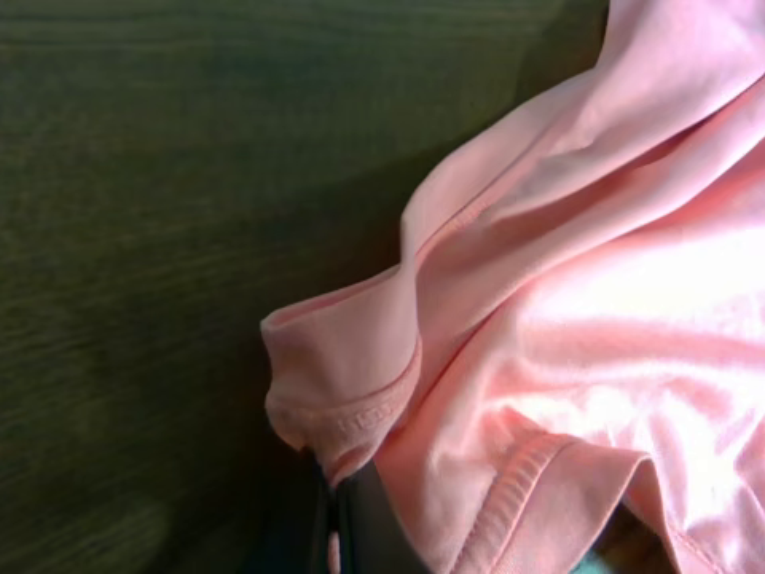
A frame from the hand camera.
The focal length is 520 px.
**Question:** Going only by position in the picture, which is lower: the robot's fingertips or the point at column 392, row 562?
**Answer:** the point at column 392, row 562

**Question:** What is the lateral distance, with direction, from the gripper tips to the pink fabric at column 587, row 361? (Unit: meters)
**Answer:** right by 0.074

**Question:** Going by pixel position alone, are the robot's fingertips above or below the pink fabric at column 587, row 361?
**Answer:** below

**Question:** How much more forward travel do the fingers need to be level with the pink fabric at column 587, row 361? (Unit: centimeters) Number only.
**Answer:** 5.8

